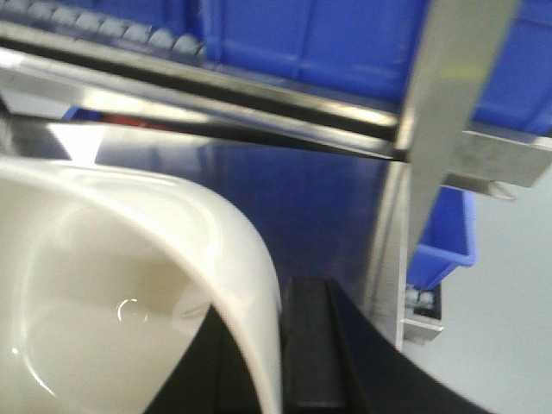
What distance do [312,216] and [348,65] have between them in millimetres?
187

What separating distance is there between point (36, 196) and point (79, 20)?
0.528m

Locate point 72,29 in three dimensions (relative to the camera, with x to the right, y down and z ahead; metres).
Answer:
(-0.256, -0.205, 0.541)

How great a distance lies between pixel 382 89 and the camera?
19.78 inches

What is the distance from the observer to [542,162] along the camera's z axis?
49.6 centimetres

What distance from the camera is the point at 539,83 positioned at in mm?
452

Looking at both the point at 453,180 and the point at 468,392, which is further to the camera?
the point at 468,392

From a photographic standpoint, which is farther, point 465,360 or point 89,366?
point 465,360

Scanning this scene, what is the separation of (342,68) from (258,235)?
39.8 cm

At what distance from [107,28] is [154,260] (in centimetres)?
50.4

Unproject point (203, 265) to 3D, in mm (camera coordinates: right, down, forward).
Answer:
(-15, 15, 87)

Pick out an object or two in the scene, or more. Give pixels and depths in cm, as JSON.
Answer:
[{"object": "white bin", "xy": [130, 294], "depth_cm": 17.6}]

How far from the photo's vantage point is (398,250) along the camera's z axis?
0.395 meters

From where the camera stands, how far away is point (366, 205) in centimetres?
43.9

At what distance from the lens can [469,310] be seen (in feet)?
3.885

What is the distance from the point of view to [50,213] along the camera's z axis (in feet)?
0.500

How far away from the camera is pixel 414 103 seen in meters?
0.428

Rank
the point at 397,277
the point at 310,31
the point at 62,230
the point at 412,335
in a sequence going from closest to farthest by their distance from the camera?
the point at 62,230
the point at 397,277
the point at 310,31
the point at 412,335
